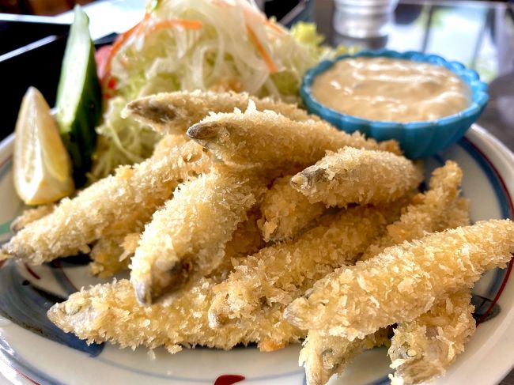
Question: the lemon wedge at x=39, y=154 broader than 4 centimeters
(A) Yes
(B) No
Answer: B

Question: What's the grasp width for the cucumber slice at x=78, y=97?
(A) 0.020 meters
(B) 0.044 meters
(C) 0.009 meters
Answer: A

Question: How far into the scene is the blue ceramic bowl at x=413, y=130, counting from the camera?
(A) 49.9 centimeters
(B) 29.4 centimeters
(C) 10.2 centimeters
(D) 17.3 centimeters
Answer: B

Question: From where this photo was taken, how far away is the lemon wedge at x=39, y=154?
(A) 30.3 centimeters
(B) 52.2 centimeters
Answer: A

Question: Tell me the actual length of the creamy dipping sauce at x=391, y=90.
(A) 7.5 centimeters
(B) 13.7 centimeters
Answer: A

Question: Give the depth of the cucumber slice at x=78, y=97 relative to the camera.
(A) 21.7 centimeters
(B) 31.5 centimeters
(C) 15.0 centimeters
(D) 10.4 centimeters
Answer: B

